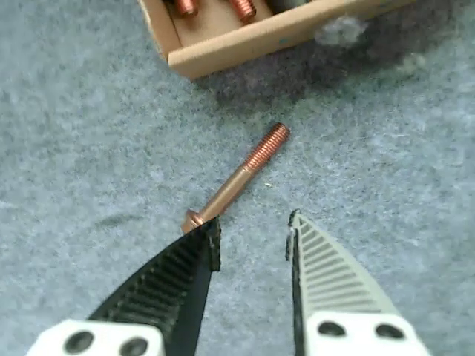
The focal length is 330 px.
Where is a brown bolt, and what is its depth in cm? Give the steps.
Pixel: (230, 190)
Opposite edges: (184, 231), (288, 129)
Size in the image = sqrt((288 - 184)^2 + (231 - 129)^2) = 146 px
Actual size ≈ 7.8 cm
Distance = focal length * actual size / size in the image = 330 * 7.8 / 146 = 17.6 cm
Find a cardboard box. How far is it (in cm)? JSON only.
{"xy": [210, 42], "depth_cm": 12.0}
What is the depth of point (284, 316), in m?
0.192
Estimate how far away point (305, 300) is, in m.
0.085
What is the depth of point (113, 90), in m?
0.175
